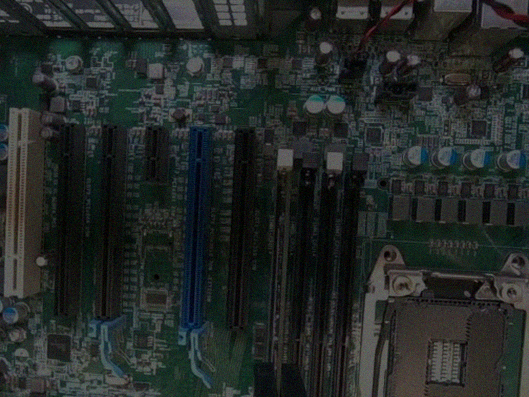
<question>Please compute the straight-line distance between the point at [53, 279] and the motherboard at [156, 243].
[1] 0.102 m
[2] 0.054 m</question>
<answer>[2]</answer>
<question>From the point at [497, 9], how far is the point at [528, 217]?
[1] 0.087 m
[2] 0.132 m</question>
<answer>[1]</answer>
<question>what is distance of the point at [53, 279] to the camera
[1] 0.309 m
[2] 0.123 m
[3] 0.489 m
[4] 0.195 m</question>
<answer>[4]</answer>
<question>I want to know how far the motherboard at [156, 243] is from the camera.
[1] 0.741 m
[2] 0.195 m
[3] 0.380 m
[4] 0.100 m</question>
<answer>[2]</answer>
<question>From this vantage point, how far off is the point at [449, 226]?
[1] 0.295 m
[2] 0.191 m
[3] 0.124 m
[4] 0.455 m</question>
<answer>[2]</answer>
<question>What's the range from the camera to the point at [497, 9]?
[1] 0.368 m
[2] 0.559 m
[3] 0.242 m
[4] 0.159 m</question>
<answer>[4]</answer>
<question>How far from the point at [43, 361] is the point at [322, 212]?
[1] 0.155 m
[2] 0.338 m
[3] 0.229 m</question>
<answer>[1]</answer>
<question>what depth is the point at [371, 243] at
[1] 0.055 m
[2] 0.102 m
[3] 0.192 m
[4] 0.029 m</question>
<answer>[3]</answer>
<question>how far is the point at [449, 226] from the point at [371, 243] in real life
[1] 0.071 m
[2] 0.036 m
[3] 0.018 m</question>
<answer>[2]</answer>
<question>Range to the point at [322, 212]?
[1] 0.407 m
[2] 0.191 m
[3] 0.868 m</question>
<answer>[2]</answer>
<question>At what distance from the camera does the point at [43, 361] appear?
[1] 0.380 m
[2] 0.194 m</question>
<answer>[2]</answer>
